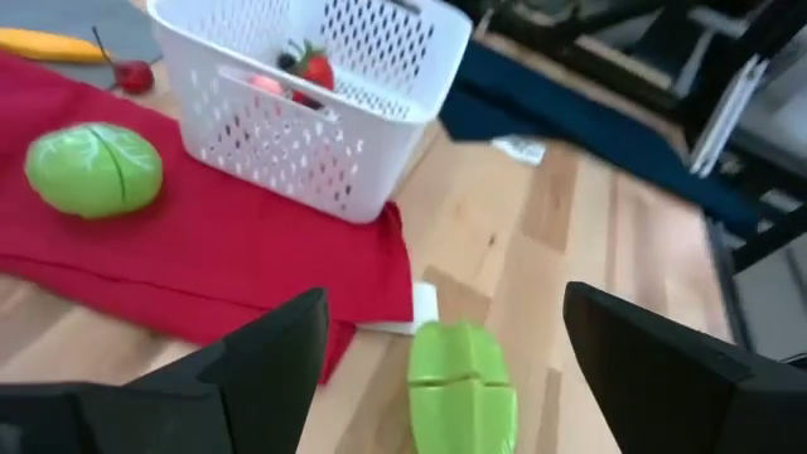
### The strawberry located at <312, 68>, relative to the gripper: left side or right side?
Left.

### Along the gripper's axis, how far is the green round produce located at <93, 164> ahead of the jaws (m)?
0.083 metres.

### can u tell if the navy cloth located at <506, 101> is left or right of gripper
Right.

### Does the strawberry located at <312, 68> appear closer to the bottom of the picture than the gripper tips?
No.

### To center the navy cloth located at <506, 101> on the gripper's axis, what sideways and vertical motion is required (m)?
Right 0.088 metres / up 0.038 metres.

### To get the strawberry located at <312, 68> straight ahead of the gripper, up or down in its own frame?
Up.

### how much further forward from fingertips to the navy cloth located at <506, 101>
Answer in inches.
13.2 inches.

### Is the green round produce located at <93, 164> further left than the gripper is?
Yes.

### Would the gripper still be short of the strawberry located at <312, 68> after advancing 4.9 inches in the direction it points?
Yes.

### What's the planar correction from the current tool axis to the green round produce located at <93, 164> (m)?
Left 0.151 metres / up 0.022 metres.

